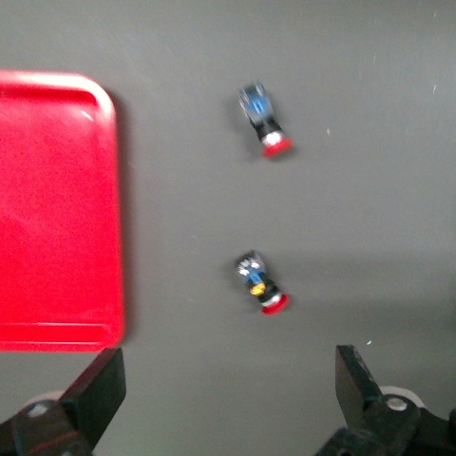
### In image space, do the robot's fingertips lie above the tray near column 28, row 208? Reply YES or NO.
NO

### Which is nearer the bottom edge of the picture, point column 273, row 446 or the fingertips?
Point column 273, row 446

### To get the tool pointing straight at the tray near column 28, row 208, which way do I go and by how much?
Left by 26.9 cm; up by 6.6 cm

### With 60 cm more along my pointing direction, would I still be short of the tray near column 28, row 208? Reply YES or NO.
NO

